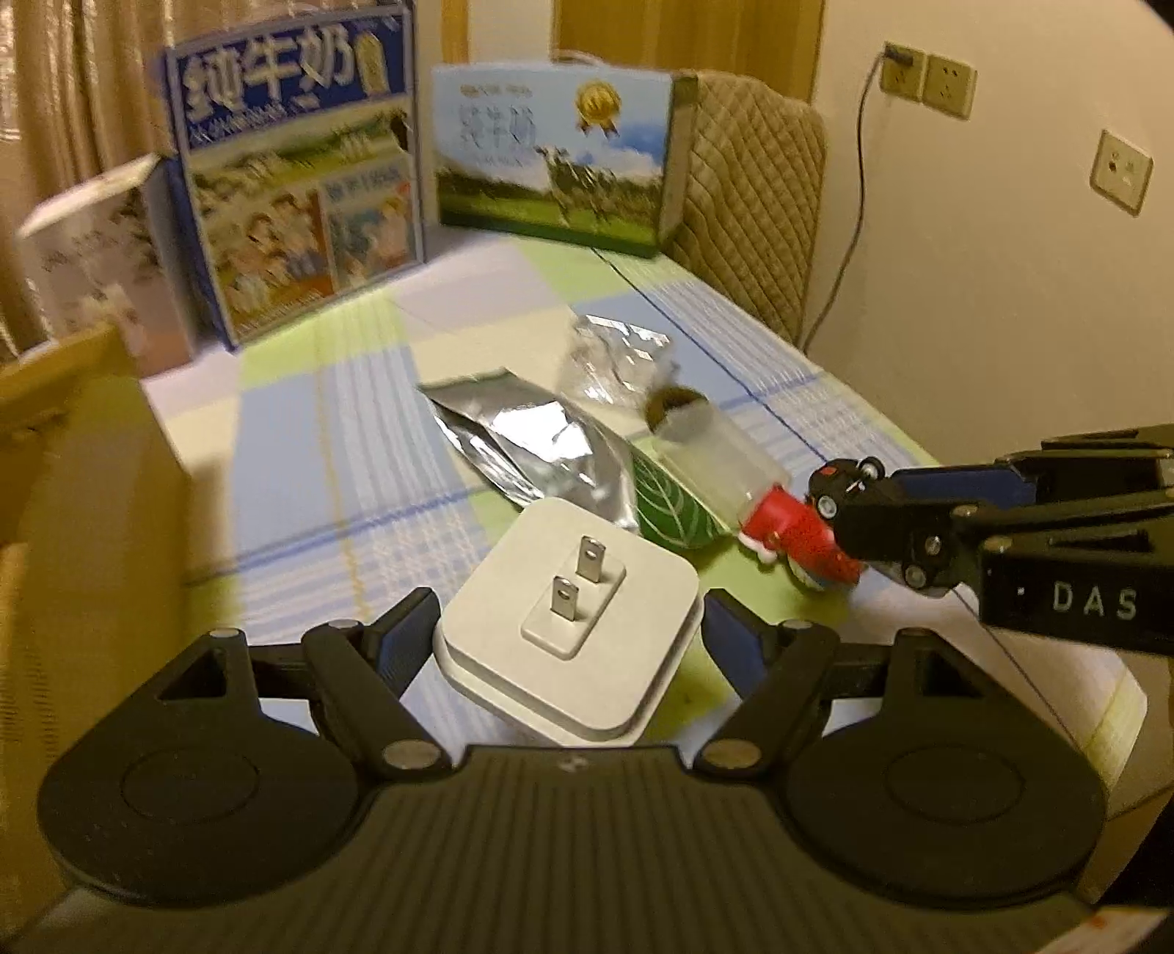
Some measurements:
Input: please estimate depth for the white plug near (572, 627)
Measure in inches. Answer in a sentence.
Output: The white plug near (572, 627) has a depth from the camera of 5.0 inches.
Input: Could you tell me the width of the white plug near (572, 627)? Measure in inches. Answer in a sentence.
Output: The width across the white plug near (572, 627) works out to 2.2 inches.
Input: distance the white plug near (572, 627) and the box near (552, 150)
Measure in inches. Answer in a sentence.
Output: From the white plug near (572, 627) to the box near (552, 150) it is 21.0 inches.
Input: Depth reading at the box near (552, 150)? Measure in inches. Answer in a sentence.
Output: The z-distance from the camera to the box near (552, 150) is 20.0 inches.
